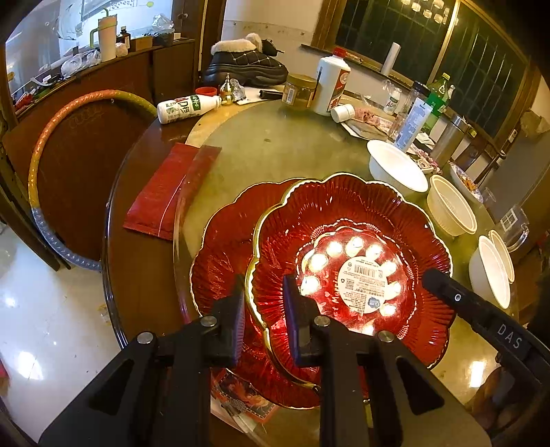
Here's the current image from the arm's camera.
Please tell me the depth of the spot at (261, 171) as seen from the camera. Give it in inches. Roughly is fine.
13in
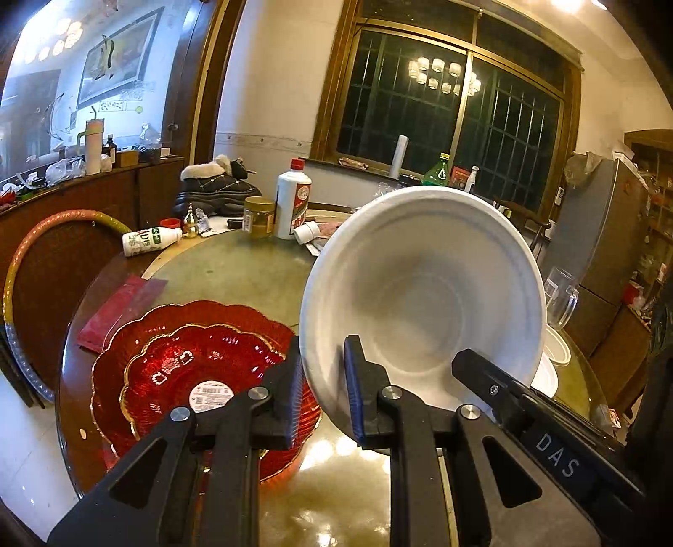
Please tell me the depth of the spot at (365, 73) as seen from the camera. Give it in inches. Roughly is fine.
57in
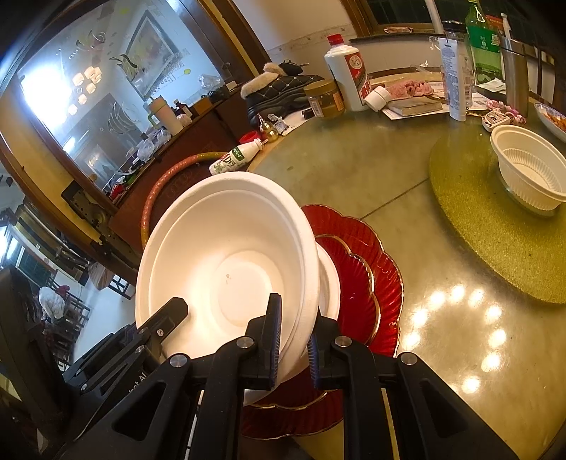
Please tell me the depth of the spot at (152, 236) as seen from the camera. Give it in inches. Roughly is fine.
6in
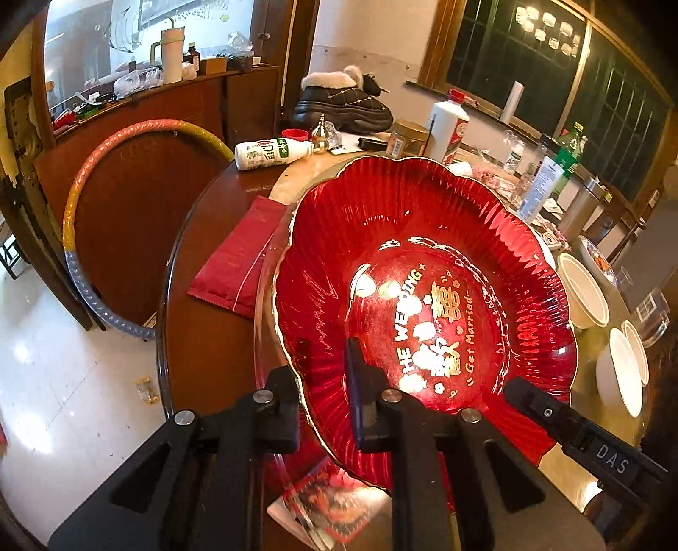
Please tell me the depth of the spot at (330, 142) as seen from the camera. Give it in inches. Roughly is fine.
20in
